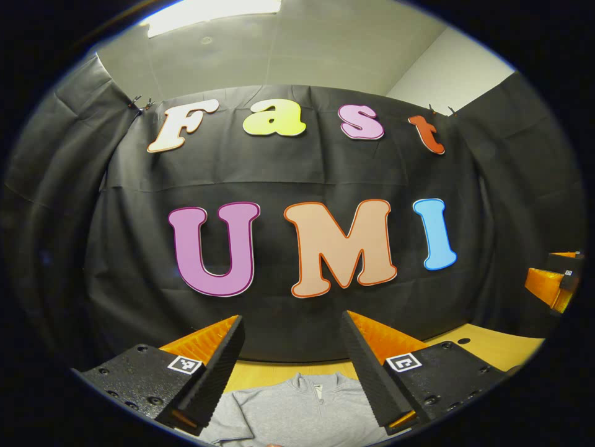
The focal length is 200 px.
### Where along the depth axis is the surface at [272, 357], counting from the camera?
49.7cm

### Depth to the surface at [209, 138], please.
63.0cm

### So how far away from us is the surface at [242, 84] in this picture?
143.1cm

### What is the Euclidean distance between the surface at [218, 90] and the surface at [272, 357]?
127.4cm

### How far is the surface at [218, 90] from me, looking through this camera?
70.3cm

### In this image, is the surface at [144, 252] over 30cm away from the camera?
Yes

